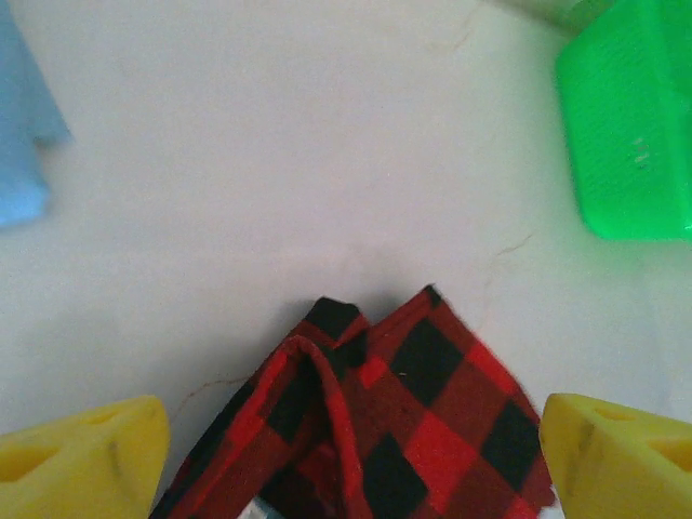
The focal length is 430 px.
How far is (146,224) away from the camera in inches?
7.93

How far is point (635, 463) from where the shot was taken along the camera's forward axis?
64 millimetres

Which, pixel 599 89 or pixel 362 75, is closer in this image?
pixel 362 75

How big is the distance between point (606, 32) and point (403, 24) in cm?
17.9

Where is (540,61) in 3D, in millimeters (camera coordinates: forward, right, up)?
(409, 188, 192)

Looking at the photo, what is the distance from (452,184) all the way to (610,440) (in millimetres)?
263

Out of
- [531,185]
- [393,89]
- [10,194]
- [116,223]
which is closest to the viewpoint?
[10,194]

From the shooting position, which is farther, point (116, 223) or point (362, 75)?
point (362, 75)

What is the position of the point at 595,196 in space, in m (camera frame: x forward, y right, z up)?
(0.378, 0.223, 0.056)

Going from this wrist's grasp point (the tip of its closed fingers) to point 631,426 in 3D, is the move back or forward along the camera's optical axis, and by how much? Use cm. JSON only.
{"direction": "back", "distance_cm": 2.0}

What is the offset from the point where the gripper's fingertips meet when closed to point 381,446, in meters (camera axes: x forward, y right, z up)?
(0.108, 0.015, -0.054)

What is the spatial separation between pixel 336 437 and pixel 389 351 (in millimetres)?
63

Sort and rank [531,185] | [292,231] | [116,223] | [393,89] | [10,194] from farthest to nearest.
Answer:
[531,185], [393,89], [292,231], [116,223], [10,194]

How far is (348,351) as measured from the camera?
207mm

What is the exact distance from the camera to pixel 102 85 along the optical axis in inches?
7.87

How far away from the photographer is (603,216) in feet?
1.237

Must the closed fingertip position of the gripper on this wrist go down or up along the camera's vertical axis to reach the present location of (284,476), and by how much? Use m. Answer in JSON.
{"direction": "down", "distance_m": 0.059}

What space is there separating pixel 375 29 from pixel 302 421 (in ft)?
0.864

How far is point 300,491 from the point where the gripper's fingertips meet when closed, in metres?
0.114

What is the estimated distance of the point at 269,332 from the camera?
226 mm

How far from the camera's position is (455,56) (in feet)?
1.120

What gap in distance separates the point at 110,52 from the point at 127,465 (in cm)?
20.1

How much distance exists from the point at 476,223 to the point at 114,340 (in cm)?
25.2

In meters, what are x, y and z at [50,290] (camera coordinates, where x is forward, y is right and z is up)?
(0.178, -0.125, -0.013)

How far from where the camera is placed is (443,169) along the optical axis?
31.4cm

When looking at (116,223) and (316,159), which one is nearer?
(116,223)

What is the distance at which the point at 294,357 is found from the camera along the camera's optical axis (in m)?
0.178
